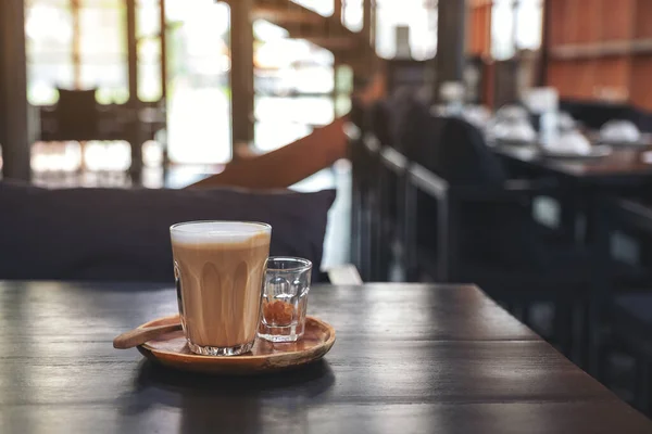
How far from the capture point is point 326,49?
7.36 meters

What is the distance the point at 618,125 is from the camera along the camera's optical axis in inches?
152

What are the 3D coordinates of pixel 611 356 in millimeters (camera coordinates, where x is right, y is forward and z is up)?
(1023, 3203, -501)

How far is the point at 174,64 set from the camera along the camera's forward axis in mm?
11414

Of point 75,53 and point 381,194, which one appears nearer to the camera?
point 381,194

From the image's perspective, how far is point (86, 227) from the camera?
1629 mm

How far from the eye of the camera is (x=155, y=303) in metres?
1.24

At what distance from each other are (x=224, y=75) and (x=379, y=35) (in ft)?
7.08

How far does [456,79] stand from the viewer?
25.9 feet

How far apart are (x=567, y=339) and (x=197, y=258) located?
2.39 metres

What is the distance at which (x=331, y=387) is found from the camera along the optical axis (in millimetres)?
870

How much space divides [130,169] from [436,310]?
758 cm

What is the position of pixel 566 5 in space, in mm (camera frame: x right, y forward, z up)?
(2694, 9992, 2366)

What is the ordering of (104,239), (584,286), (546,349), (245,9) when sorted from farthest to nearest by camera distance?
(245,9) > (584,286) > (104,239) > (546,349)

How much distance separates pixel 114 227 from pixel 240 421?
924 mm

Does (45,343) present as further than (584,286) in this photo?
No

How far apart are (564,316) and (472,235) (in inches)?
16.8

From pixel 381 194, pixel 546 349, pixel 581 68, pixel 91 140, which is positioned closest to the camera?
pixel 546 349

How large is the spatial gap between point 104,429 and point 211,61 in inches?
433

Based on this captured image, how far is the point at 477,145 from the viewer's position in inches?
115

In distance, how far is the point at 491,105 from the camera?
36.9ft

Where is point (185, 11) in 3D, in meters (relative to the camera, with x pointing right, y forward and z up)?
(-1.64, 10.38, 2.39)

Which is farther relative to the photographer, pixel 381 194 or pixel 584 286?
pixel 381 194
